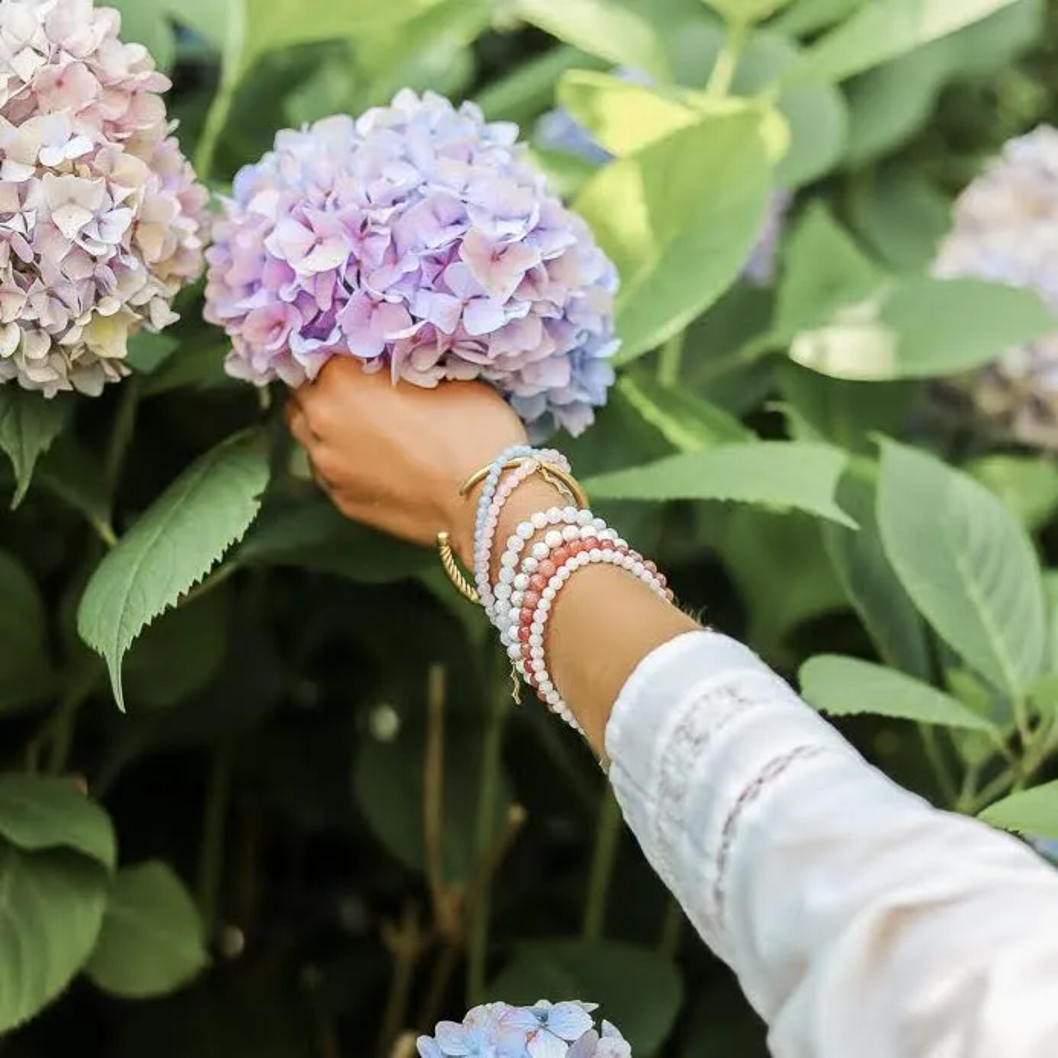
Operator: What's the physical length of the hydrangea bloom at (414, 261)? Reply in plain English.
Robot: Lengthwise, the hydrangea bloom at (414, 261) comes in at around 136 mm.
